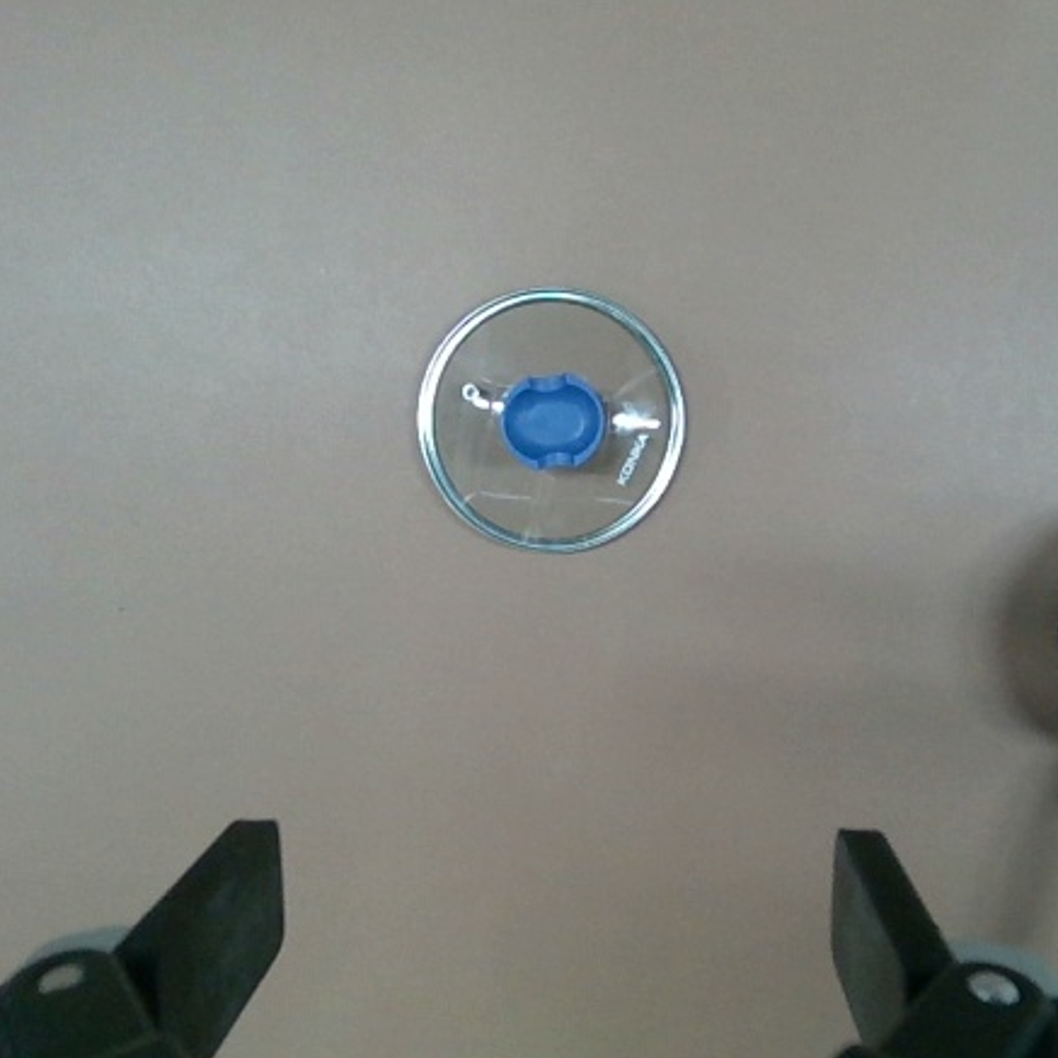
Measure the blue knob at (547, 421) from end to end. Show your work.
Physical size ≈ 6.3 cm
Opposite edges: (501, 425), (605, 417)
Apparent size = √((605 − 501)² + (425 − 417)²) = 104 px
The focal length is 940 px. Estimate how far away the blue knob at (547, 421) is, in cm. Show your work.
Distance from the camera = focal length × physical size ÷ apparent size = 940 × 6.3 ÷ 104 = 56.9 cm
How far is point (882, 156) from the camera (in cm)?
61.3
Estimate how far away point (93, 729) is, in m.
0.619
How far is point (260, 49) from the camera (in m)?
0.584
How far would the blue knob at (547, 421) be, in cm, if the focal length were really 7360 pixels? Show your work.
Distance from the camera = focal length × physical size ÷ apparent size = 7360 × 6.3 ÷ 104 = 445.8 cm
